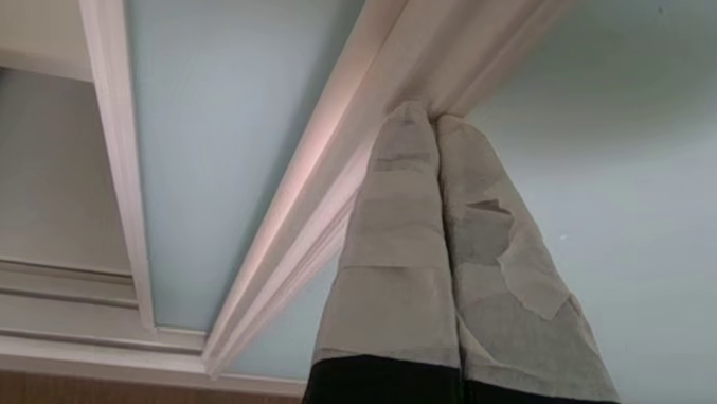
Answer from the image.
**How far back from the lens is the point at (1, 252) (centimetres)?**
About 75.4 centimetres from the camera.

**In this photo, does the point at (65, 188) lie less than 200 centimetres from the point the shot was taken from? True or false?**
True

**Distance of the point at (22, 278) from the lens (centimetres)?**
The camera is 75.5 centimetres from the point at (22, 278).

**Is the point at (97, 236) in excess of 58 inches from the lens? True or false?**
False

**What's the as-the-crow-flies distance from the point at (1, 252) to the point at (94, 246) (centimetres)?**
Around 9.6 centimetres, point to point.

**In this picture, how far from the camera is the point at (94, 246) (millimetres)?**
The camera is 781 millimetres from the point at (94, 246).

